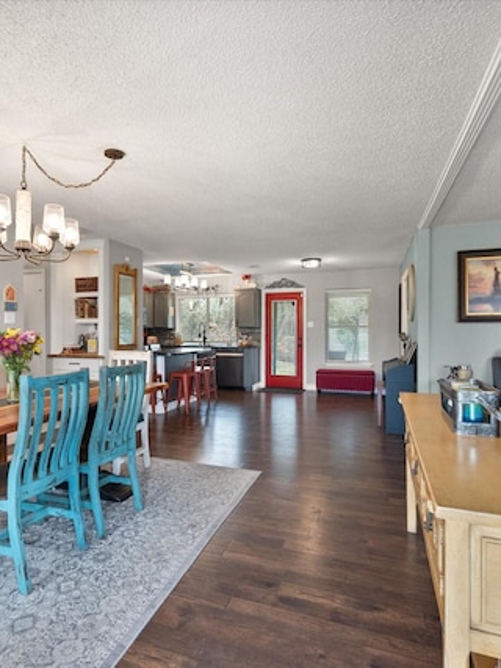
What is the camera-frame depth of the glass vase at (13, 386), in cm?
258.6
